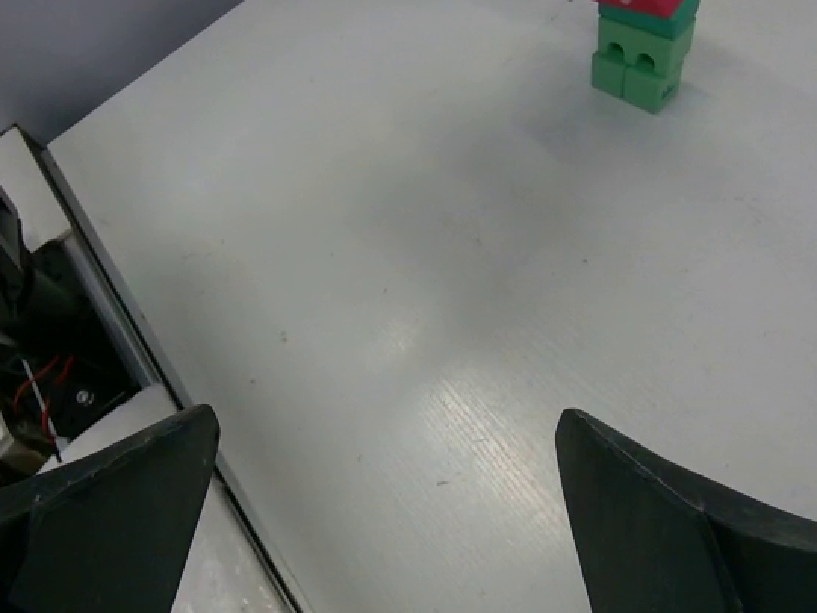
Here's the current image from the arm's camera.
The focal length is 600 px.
Query: how much further forward from the fingertips to the green block at <670, 28>
(Unit: mm) A rough figure will do.
Result: 331
Query: does the gripper need to shift right to line up with the green block at <670, 28>
Result: yes
